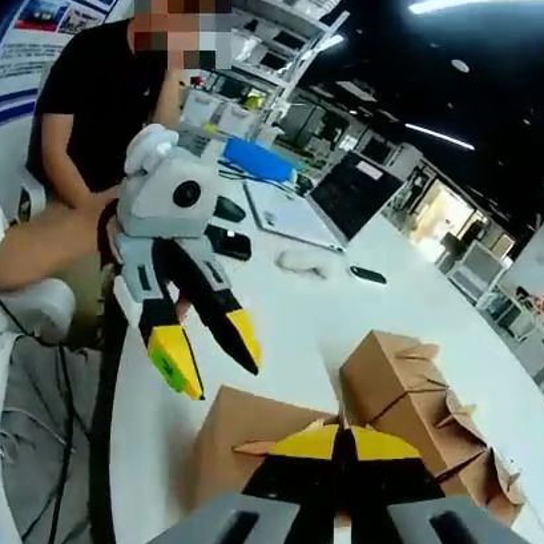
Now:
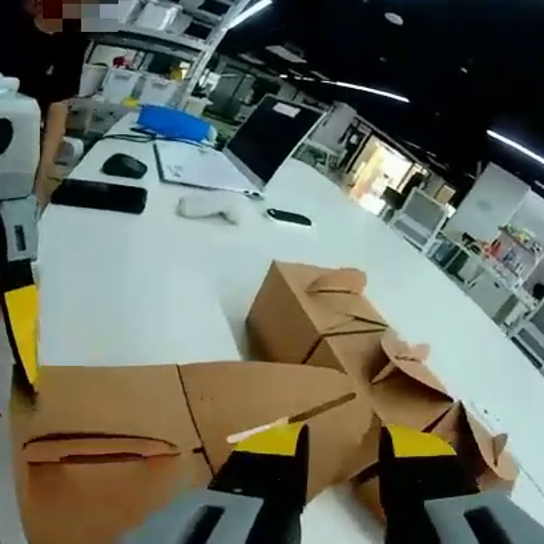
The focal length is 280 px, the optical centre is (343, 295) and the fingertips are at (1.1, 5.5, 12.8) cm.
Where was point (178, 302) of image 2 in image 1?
[289, 350]
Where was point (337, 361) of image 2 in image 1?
[415, 410]
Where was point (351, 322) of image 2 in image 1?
[426, 383]
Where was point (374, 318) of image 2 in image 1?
[441, 381]
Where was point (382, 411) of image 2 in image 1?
[440, 447]
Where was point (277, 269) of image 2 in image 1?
[374, 336]
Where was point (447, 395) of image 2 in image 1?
[484, 442]
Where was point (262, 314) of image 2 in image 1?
[355, 368]
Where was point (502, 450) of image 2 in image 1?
[513, 483]
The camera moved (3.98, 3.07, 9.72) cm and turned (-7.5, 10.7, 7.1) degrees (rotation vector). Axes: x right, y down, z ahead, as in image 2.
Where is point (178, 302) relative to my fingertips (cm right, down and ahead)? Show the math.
Match in image 1: (289, 350)
Lens distortion: too large to triangulate
Estimated depth: about 25.7 cm
Right of the camera: about -17.3 cm
Down from the camera: about 0.7 cm
Offset = (right, down, depth) - fingertips = (-17.3, 0.7, 25.7) - (1.1, 5.5, 12.8) = (-18.4, -4.8, 12.9) cm
Would the fingertips close on that exact spot? no
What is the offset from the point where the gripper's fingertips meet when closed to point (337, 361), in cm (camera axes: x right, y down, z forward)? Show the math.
Match in image 1: (415, 410)
Lens distortion: too large to triangulate
Estimated depth: about 19.5 cm
Right of the camera = (x - centre x) * depth / focal length = (337 - 343) * 19.5 / 280 = -0.4 cm
Down from the camera = (y - centre y) * depth / focal length = (361 - 295) * 19.5 / 280 = 4.6 cm
Offset = (right, down, depth) - fingertips = (-0.4, 4.6, 19.5) - (1.1, 5.5, 12.8) = (-1.5, -0.9, 6.7) cm
Would the fingertips close on that exact spot? no
